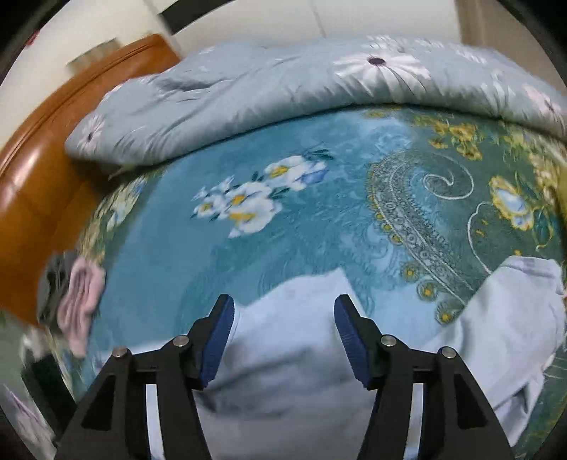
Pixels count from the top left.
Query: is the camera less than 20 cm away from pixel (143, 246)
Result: no
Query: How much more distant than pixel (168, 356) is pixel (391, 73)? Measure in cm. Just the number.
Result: 19.5
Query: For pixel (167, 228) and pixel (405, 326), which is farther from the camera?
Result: pixel (167, 228)
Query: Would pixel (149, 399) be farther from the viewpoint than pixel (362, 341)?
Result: yes
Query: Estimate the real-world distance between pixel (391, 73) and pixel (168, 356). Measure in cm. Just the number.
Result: 46.3
